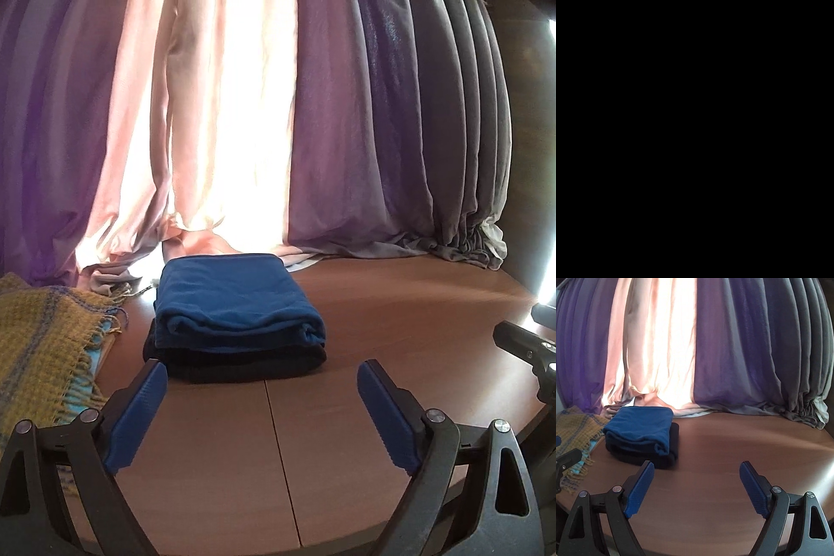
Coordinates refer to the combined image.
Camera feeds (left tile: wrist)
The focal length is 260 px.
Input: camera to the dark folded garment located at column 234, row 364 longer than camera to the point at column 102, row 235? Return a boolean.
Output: false
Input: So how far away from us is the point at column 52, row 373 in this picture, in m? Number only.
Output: 0.284
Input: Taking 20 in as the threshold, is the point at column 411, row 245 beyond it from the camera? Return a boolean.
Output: true
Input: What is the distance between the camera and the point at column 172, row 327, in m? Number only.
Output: 0.305
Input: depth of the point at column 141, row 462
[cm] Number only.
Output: 24.0
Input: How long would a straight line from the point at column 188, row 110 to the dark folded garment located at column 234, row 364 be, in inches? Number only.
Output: 16.0
